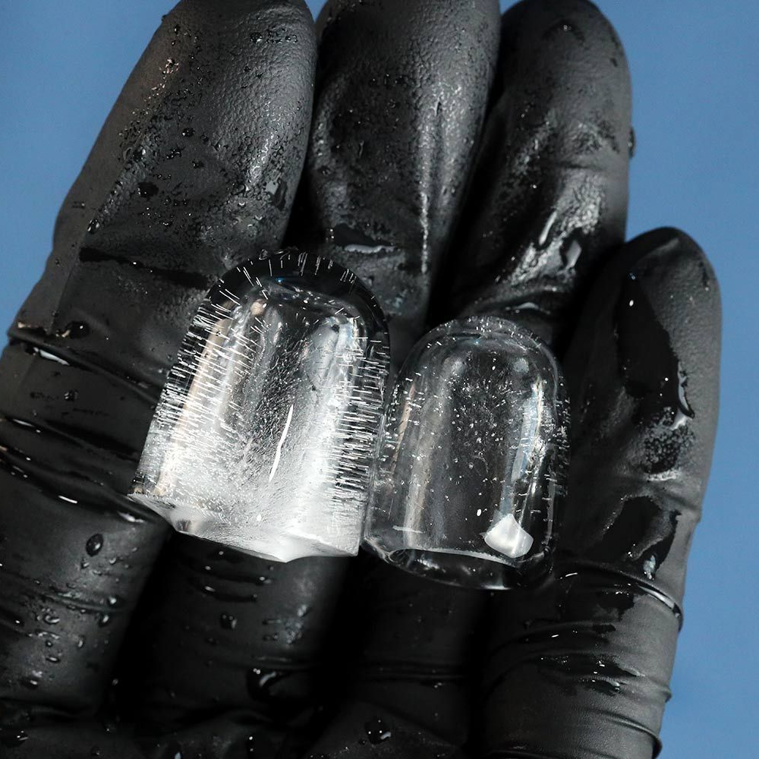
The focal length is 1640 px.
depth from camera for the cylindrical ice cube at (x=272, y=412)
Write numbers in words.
eighteen centimetres
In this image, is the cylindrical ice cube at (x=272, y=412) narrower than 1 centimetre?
no
